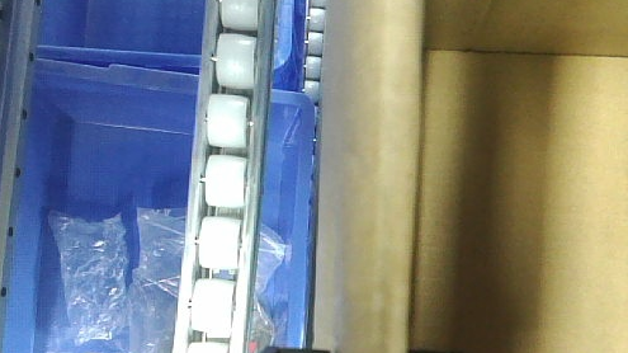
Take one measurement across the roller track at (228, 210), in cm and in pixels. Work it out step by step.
True size ≈ 4.3 cm
Edges: (189, 207), (259, 214)
Size in the image = √((259 − 189)² + (214 − 207)²) = 70 px
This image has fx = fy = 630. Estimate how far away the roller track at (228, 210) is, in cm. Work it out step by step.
Distance = focal length × true size ÷ size in the image = 630 × 4.3 ÷ 70 = 38.7 cm
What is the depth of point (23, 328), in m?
0.826
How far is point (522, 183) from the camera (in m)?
0.317
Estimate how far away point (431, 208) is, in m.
0.315
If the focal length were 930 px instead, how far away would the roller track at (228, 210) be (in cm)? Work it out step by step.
Distance = focal length × true size ÷ size in the image = 930 × 4.3 ÷ 70 = 57.1 cm
